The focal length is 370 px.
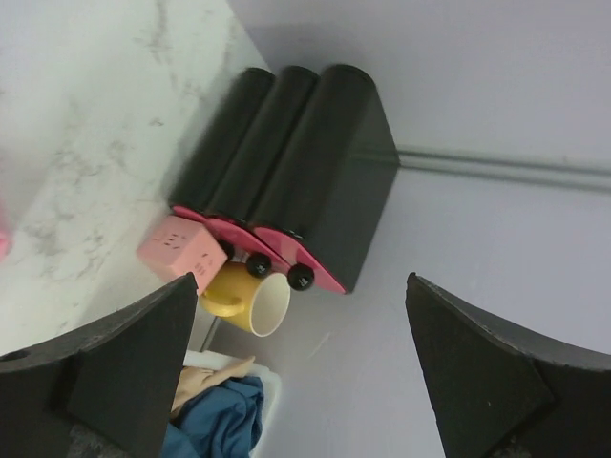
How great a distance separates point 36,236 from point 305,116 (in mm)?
266

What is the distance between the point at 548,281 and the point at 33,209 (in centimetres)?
54.3

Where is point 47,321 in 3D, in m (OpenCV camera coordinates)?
(-0.233, 0.083, 0.335)

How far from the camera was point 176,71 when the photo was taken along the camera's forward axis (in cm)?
39.7

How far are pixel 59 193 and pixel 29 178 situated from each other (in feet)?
0.085

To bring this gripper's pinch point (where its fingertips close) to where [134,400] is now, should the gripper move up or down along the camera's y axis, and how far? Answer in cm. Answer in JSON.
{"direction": "down", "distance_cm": 2.3}

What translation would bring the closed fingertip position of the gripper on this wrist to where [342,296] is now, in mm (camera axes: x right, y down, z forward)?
(58, 77, 398)

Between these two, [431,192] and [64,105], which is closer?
[64,105]

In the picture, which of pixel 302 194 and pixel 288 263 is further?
pixel 288 263

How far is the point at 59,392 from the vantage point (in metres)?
0.066

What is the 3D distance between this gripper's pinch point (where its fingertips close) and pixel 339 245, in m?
0.248

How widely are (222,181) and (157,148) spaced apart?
85 mm

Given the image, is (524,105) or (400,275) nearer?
(524,105)

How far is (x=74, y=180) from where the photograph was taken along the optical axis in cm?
33.2

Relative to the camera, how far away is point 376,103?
0.398 metres

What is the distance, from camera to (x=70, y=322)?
0.354m

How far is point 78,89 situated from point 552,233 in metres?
0.539

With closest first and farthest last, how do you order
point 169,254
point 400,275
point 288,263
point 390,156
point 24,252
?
point 24,252 → point 169,254 → point 288,263 → point 390,156 → point 400,275

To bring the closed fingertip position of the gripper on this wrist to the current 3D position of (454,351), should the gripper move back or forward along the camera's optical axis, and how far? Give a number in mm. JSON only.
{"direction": "back", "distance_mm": 50}

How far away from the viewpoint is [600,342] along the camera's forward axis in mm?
402

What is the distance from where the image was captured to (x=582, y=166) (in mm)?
451

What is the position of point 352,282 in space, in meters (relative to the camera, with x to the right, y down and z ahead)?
(0.059, 0.064, 0.449)

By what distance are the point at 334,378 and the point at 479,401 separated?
45.2cm

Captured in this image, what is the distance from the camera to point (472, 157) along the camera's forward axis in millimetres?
521

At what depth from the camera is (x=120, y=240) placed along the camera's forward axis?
15.06 inches

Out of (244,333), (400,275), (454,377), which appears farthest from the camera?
(244,333)

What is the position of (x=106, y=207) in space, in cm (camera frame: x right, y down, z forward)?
(-19.2, -2.2, 36.2)
